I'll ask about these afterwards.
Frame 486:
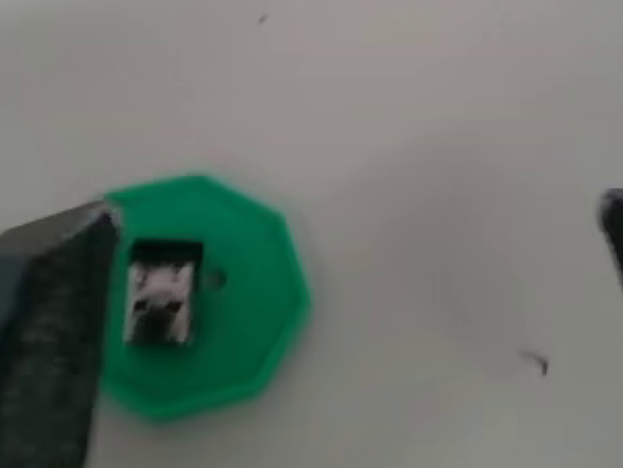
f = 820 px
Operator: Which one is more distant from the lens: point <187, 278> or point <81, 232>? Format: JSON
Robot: {"estimate": "point <187, 278>"}
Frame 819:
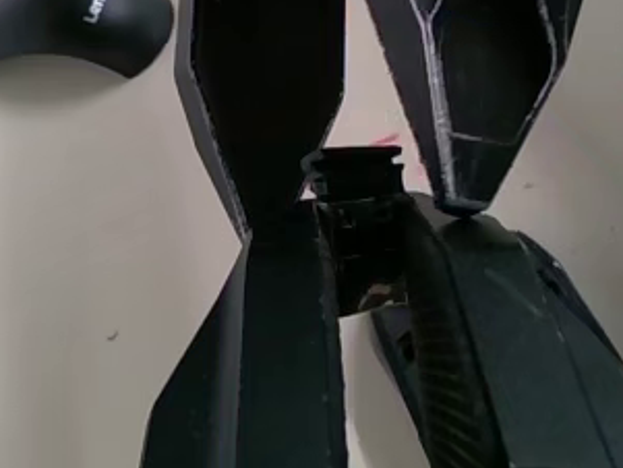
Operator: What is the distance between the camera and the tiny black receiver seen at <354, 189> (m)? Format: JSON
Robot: {"estimate_m": 0.102}
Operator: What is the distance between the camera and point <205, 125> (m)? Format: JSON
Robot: {"estimate_m": 0.129}
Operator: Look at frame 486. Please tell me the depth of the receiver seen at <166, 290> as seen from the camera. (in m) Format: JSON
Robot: {"estimate_m": 0.146}
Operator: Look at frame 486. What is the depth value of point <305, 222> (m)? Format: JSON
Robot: {"estimate_m": 0.163}
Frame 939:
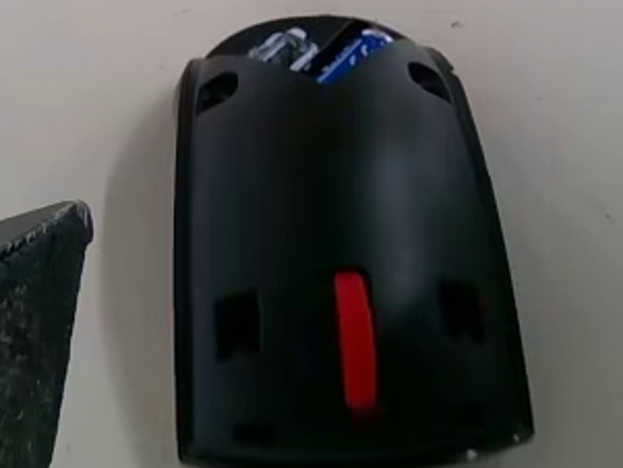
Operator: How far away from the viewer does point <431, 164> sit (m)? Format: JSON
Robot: {"estimate_m": 0.146}
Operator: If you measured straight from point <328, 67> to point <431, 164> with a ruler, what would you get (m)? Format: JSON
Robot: {"estimate_m": 0.028}
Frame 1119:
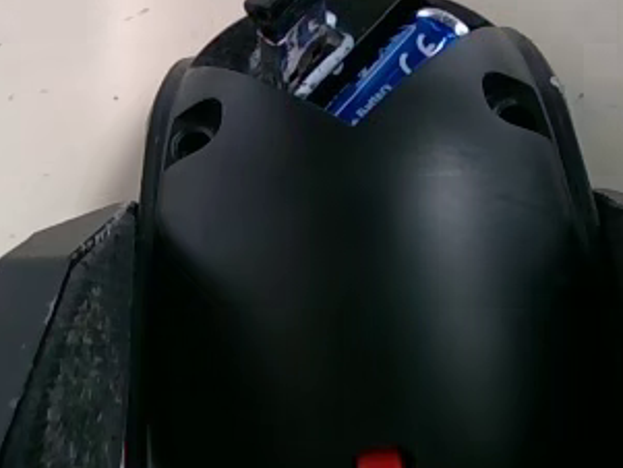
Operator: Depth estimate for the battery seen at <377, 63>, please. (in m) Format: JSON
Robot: {"estimate_m": 0.106}
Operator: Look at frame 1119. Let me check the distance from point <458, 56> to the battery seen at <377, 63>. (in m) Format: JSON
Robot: {"estimate_m": 0.010}
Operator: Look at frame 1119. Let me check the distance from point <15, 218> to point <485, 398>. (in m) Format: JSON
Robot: {"estimate_m": 0.078}
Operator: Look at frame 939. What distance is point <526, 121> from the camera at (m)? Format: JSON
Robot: {"estimate_m": 0.179}
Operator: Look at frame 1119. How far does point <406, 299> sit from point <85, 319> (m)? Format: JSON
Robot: {"estimate_m": 0.032}
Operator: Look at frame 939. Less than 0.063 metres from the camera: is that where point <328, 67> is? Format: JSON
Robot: {"estimate": false}
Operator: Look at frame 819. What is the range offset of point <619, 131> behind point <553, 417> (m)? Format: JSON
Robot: {"estimate_m": 0.201}
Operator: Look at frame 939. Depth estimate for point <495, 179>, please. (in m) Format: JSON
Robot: {"estimate_m": 0.172}
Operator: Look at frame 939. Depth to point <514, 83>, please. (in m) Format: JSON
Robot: {"estimate_m": 0.185}
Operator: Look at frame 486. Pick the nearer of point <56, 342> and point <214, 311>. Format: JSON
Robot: {"estimate": "point <56, 342>"}
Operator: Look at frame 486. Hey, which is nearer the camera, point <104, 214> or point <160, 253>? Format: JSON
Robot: {"estimate": "point <104, 214>"}
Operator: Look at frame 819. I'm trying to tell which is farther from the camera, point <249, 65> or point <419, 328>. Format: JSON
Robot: {"estimate": "point <249, 65>"}
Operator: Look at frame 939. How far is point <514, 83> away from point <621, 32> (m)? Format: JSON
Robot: {"estimate_m": 0.034}
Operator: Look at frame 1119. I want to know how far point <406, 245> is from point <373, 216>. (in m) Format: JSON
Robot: {"estimate_m": 0.005}
